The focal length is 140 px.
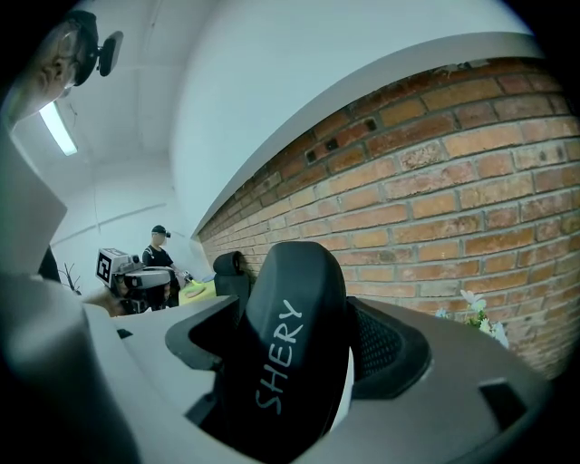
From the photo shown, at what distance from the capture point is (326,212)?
43.3 cm

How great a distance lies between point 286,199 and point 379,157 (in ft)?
1.141

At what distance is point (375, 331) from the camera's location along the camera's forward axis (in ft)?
0.218

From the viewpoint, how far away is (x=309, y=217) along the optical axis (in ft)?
1.584

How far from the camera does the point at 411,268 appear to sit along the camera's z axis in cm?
29.7

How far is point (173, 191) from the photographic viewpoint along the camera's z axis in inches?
73.30

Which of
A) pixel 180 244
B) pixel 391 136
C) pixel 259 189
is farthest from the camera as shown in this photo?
pixel 180 244

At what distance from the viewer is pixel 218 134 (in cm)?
46.7

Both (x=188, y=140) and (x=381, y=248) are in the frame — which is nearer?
(x=381, y=248)

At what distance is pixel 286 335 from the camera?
71 millimetres

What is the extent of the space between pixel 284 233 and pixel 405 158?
1.630 feet

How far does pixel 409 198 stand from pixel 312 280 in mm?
342

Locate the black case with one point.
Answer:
[289, 362]

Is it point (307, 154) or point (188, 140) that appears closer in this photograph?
point (307, 154)

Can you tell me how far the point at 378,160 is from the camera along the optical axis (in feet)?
0.940

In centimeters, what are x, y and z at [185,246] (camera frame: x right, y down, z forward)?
(-172.3, 23.1, 191.3)

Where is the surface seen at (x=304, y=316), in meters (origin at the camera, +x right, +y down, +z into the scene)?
(0.009, 0.051, 0.076)

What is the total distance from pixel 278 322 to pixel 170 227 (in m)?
2.598
